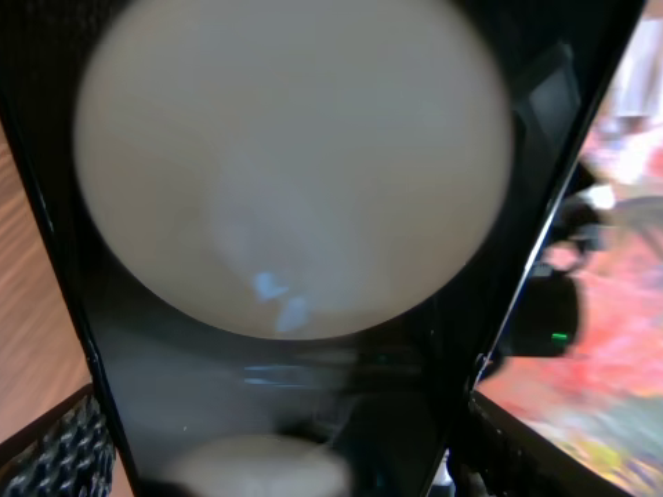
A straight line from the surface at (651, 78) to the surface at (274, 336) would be 0.945 m long.
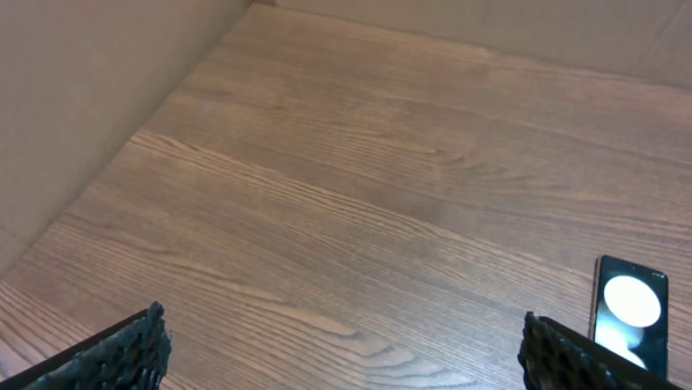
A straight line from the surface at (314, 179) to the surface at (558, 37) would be 0.462 m long.
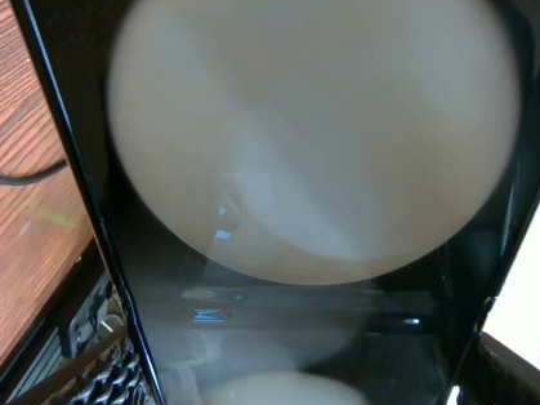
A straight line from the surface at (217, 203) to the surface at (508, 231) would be 0.048 m long.
